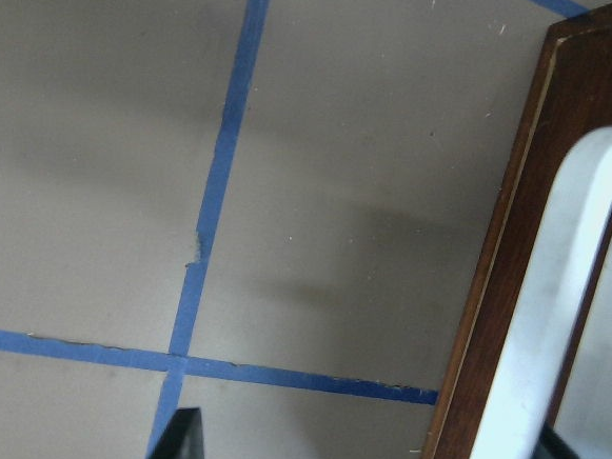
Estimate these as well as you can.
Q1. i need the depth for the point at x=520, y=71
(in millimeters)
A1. roughly 280 millimeters

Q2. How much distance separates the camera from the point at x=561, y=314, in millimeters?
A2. roughly 133 millimeters

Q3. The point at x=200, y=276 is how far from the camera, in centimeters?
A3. roughly 25.3 centimeters

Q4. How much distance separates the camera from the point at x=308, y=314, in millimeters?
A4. roughly 271 millimeters

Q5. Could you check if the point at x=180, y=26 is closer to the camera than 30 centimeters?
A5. yes

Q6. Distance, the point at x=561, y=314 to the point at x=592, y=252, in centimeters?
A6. roughly 2.0 centimeters

